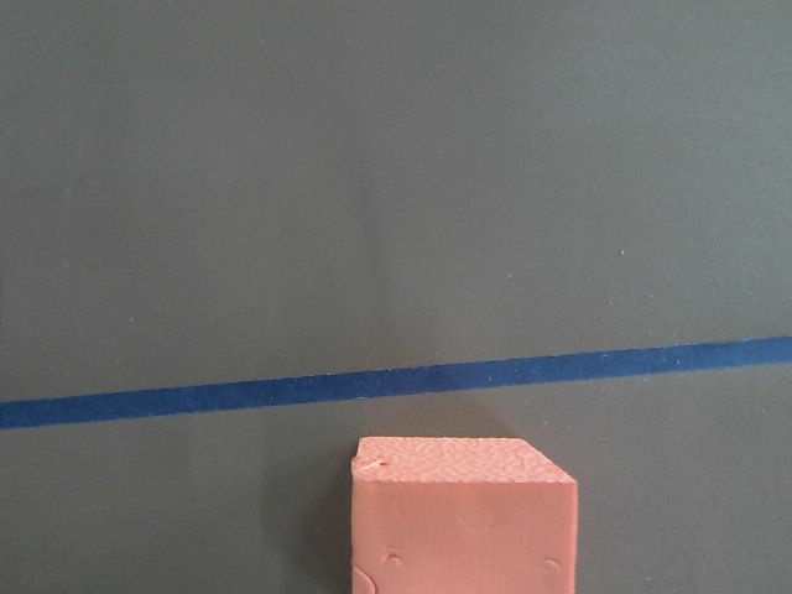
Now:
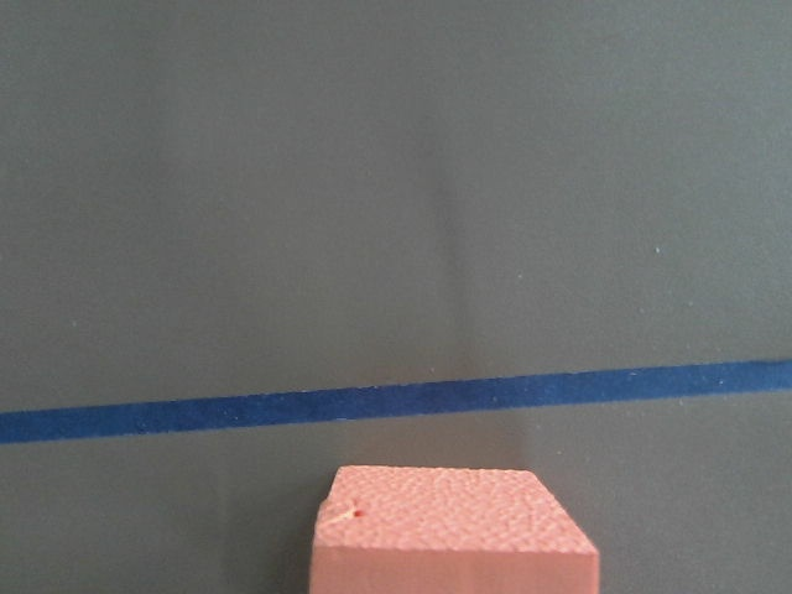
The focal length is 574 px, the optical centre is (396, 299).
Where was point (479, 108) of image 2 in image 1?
[473, 136]
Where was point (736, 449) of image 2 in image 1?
[692, 418]
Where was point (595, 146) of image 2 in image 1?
[570, 167]
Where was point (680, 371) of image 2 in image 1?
[643, 353]
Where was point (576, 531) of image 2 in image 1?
[559, 471]
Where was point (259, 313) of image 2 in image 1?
[290, 309]
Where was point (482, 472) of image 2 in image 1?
[480, 439]
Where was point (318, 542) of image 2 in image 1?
[357, 479]
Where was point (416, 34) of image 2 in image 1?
[420, 74]
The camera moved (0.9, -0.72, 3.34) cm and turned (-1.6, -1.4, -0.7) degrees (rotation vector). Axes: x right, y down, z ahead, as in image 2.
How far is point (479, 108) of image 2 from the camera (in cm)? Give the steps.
Match in image 1: (473, 136)
Lens distortion: small
Without the rotation = (473, 136) rotated by (1.6, 1.4, 0.7) degrees = (490, 119)
Shift in x = 490 - 479 = 11 px
Pixels from centre = 490 - 396 = 94 px
Depth = (focal length × move right - pixels from centre × move ahead) / shift = (574 × 0.9 - 94 × 3.34) / 11 = (516.6 - 313.96) / 11 = 202.64 / 11 = 18.4 cm
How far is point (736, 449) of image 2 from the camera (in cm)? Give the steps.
Match in image 1: (692, 418)
Lens distortion: small
Without the rotation = (692, 418) rotated by (1.6, 1.4, 0.7) degrees = (707, 407)
Shift in y = 407 - 449 = -42 px
Pixels from centre = 407 - 299 = 108 px
Depth = (focal length × move down - pixels from centre × move ahead) / shift = (574 × (-0.72) - 108 × 3.34) / (-42) = (-413.28 - 360.72) / (-42) = -774 / (-42) = 18.4 cm
